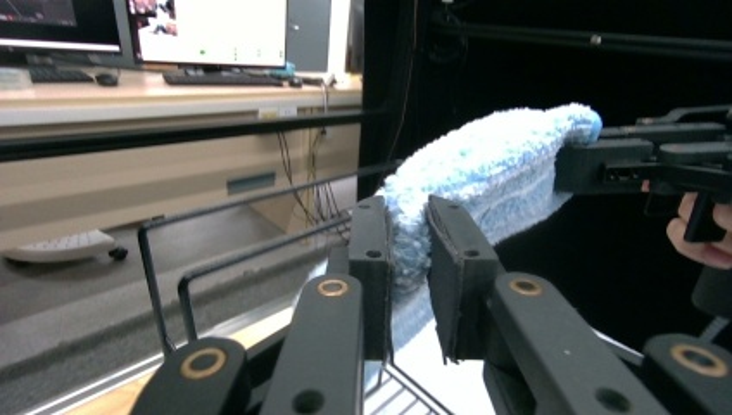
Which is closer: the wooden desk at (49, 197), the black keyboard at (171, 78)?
the wooden desk
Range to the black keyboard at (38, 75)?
about 1.166 meters
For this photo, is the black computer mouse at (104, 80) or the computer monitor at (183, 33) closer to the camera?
the black computer mouse
